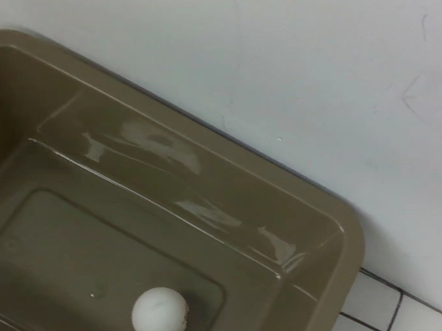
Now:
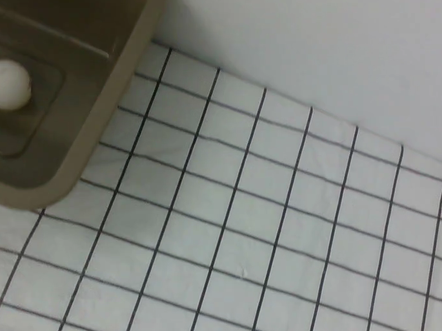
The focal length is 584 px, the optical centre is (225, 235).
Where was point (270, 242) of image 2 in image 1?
out of view
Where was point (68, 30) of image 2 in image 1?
[233, 240]
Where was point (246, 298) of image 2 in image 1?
out of view
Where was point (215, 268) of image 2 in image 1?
out of view
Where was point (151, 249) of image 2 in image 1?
out of view
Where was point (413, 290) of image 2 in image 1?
out of view
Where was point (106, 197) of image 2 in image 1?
out of view
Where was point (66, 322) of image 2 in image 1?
out of view
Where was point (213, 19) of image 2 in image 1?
[403, 243]
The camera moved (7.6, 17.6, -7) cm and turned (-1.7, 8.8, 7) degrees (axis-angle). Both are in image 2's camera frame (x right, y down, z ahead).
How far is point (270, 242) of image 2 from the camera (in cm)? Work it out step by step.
In image 1: out of view, so can't triangulate
Estimated depth: about 50.3 cm
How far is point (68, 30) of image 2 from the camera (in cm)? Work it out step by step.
In image 1: (233, 240)
Lens distortion: small
Corrected for the turn = (233, 240) rotated by (1.7, -8.8, -7) degrees = (142, 227)
Disparity in y = 227 - 30 = 197 px
Pixels from centre = 227 - 235 = -8 px
Depth = (focal length * move down - pixels from centre * move ahead) / disparity = (584 * 17.6 - (-8) * (-7)) / 197 = (10278.4 - 56) / 197 = 10222.4 / 197 = 51.9 cm
